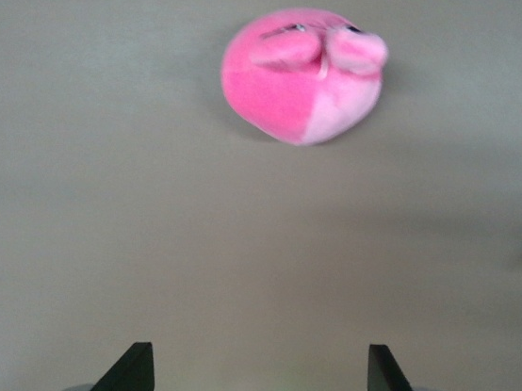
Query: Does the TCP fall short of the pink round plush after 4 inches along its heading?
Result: Yes
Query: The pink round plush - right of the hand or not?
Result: Yes
